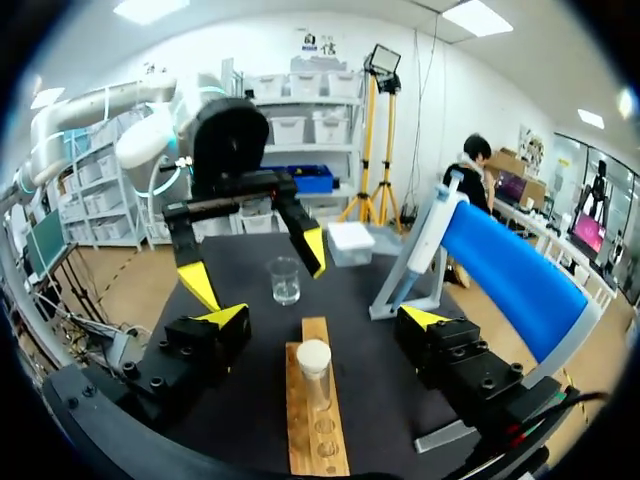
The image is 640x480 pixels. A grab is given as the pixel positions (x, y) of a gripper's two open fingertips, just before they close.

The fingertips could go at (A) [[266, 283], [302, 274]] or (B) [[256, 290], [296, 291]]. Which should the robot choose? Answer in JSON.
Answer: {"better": "A", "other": "slips"}

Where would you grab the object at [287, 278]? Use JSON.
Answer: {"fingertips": [[263, 280], [304, 275]]}

